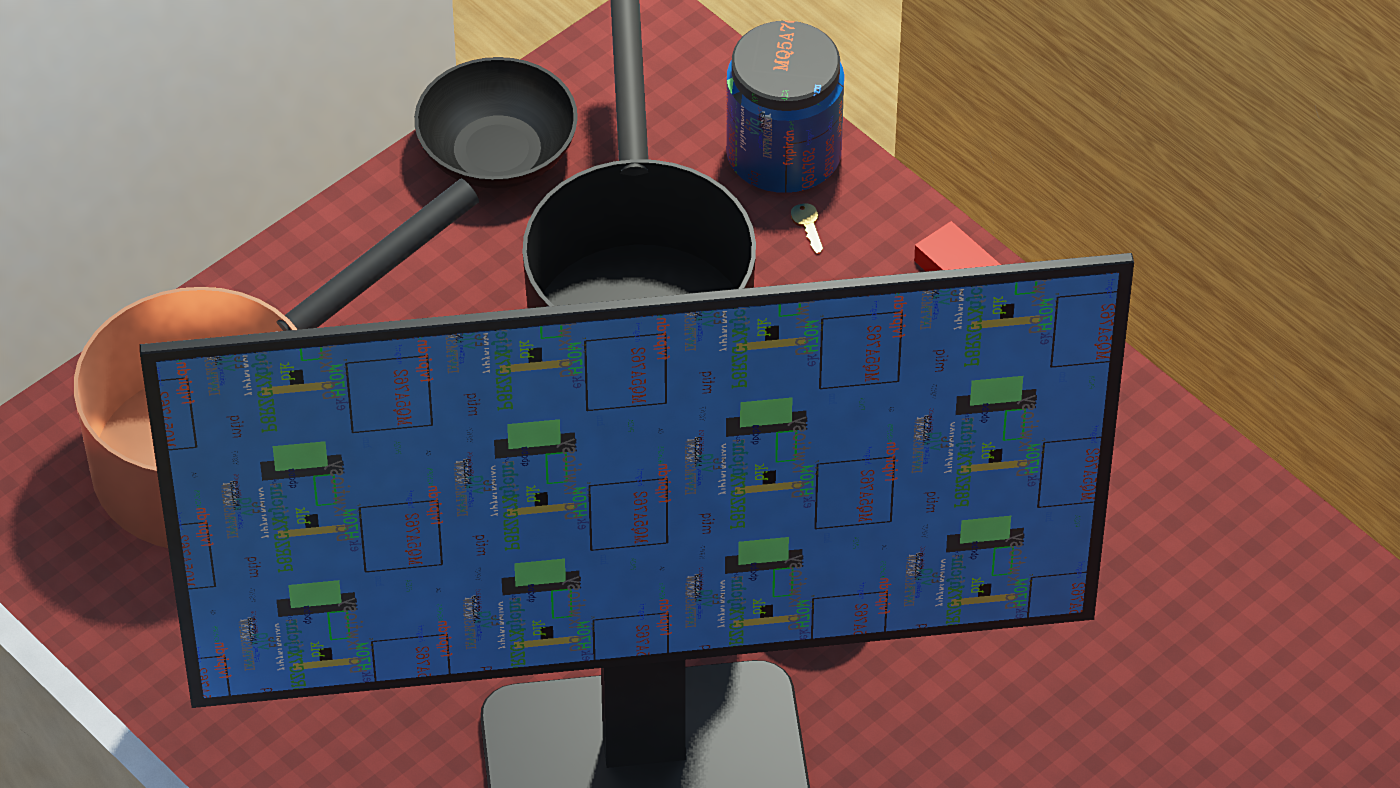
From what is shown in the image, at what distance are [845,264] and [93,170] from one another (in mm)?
684

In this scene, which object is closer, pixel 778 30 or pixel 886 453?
pixel 886 453

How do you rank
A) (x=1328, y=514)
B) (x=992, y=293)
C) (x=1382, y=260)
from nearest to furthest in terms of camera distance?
(x=992, y=293)
(x=1328, y=514)
(x=1382, y=260)

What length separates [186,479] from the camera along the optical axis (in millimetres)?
2960

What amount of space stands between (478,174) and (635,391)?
71.5 cm

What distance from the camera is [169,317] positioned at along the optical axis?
11.341 feet

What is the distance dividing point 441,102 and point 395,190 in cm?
8.0

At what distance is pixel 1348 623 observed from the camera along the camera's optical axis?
3373mm

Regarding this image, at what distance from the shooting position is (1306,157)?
12.333ft

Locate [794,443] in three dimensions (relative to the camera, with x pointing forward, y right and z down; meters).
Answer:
(3.006, 0.060, 0.031)

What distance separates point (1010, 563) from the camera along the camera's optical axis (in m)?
3.14

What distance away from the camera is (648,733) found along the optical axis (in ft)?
10.69

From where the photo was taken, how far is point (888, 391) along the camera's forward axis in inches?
117.15

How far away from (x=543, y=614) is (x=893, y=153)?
1.43 m

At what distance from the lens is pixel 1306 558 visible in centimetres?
340.9

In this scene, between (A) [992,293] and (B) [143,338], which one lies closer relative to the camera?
(A) [992,293]

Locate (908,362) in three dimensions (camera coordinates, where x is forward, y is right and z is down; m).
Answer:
(2.955, 0.129, -0.020)
